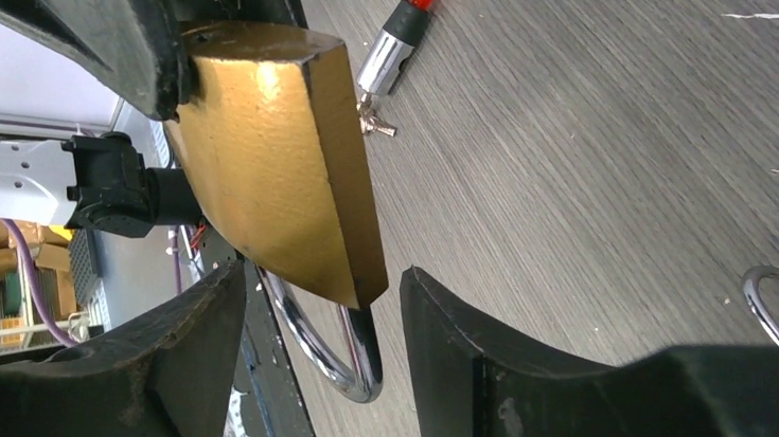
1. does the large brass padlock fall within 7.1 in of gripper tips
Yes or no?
yes
